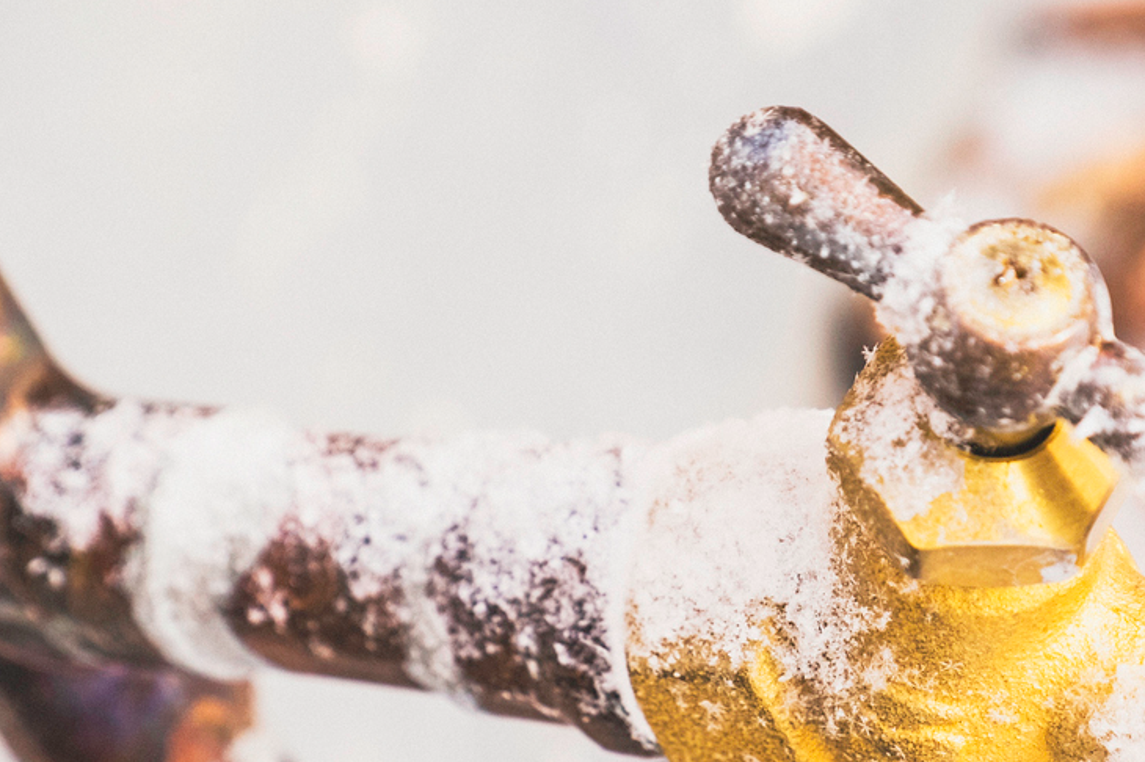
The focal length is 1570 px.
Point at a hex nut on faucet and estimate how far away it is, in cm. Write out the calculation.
Position in the image: (965, 486)
Opposite edges: (830, 431), (1097, 544)
Size in the image = √((1097 − 830)² + (544 − 431)²) = 290 px
True size ≈ 2.4 cm
Depth = focal length × true size ÷ size in the image = 1570 × 2.4 ÷ 290 = 13.0 cm
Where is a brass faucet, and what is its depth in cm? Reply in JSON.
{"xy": [1009, 552], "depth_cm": 13.1}
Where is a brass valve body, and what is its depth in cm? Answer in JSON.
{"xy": [1003, 665], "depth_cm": 14.4}
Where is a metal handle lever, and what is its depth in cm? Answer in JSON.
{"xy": [1009, 328], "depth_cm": 11.9}
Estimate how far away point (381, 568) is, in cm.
16.7
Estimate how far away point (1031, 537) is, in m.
0.13
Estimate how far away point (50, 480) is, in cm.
18.0
